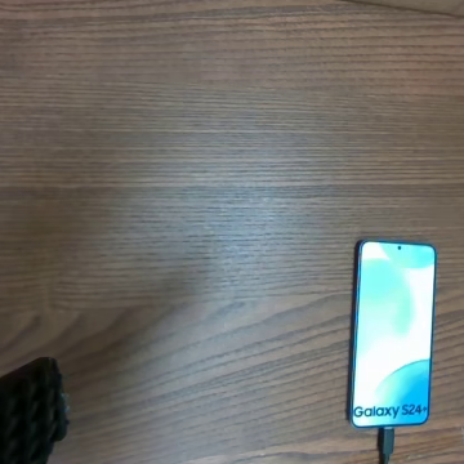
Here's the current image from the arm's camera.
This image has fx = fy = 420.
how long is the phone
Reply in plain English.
Roughly 15.7 cm at its longest.

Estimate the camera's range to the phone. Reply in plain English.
The camera is 35.9 cm from the phone.

